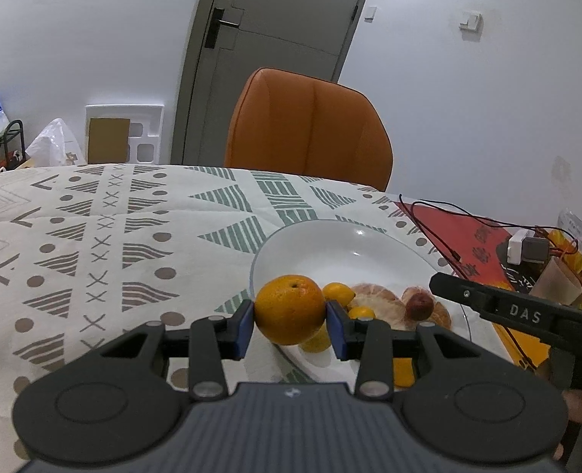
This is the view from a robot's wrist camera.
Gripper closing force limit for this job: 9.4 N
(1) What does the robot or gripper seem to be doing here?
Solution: It seems to be moving an orange fruit into or out of a white bowl.
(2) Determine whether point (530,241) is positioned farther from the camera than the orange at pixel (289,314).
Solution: yes
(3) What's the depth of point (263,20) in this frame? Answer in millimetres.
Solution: approximately 1179 millimeters
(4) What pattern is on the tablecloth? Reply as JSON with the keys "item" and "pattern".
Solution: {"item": "tablecloth", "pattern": "rows of grey leaf-like shapes on white"}
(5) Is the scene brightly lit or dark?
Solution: Brightly lit
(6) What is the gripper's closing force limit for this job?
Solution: 9.4 N
